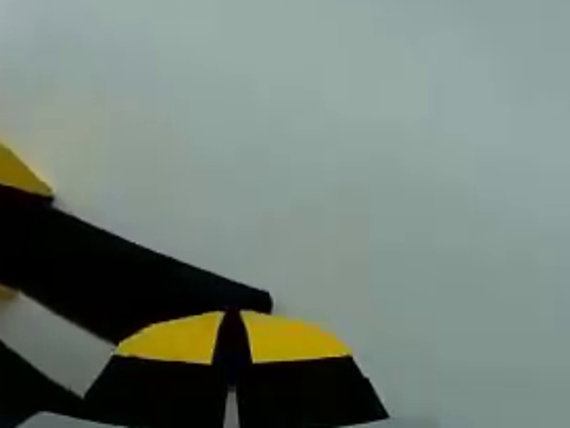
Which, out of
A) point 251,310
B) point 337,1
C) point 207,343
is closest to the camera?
point 207,343

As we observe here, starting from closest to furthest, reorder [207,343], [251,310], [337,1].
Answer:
1. [207,343]
2. [251,310]
3. [337,1]

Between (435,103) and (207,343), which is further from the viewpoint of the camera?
(435,103)

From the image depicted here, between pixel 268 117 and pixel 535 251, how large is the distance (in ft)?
0.373

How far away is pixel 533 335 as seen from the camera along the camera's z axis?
0.462 feet

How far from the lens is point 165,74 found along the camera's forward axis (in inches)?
6.60

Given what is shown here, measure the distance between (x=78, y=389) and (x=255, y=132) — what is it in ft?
0.411

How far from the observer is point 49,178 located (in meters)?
0.167

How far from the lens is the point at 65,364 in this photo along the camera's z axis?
0.511ft

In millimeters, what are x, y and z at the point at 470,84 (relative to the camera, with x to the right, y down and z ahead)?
(73, -46, 154)

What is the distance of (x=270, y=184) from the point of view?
15.8 cm

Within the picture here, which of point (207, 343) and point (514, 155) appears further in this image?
point (514, 155)

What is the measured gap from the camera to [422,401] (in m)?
0.143

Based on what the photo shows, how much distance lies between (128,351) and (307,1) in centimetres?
14.7

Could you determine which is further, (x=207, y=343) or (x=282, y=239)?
(x=282, y=239)

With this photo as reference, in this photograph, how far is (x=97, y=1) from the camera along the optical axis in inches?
6.95

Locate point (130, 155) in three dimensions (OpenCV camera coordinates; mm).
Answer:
(-61, -22, 165)

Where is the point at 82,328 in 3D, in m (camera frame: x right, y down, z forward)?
(-0.077, 0.049, 0.157)

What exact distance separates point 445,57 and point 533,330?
11.0 cm

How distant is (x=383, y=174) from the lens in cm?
15.4

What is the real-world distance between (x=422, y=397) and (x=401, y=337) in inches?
0.99

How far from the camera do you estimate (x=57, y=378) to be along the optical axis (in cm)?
15.5

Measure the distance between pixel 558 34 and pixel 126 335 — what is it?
0.689 ft
